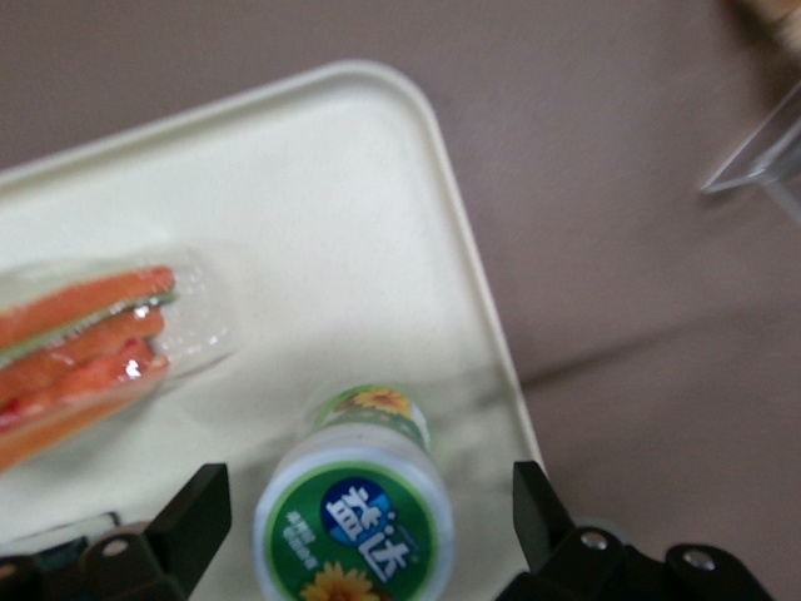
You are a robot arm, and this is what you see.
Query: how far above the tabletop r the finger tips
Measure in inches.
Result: about 2.3 inches
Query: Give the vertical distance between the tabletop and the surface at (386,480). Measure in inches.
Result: about 3.5 inches
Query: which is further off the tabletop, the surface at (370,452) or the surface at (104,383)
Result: the surface at (370,452)
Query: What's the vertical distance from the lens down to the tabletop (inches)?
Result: about 8.3 inches
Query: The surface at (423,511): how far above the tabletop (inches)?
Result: about 3.5 inches
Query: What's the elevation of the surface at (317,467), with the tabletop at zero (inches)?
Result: about 3.5 inches
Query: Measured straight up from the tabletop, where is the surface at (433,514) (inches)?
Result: about 3.5 inches
